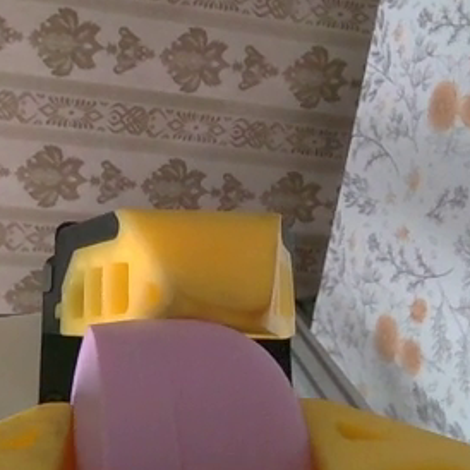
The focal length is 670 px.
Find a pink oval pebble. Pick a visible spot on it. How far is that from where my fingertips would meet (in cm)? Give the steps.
Where the fingertips would meet: at (186, 433), depth: about 9.3 cm
Pink oval pebble: at (194, 465), depth: about 7.3 cm
Forward = object depth - fingertip depth = 7.3 - 9.3 = -2.0 cm
Right of the fingertips: about 0.1 cm
Down from the fingertips: about -0.4 cm
Distance = sqrt(forward^2 + right^2 + down^2) = sqrt((-2.0)^2 + 0.1^2 + (-0.4)^2) = 2.0 cm
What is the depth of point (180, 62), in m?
0.704
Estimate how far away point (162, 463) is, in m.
0.073
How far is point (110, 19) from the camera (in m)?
0.680
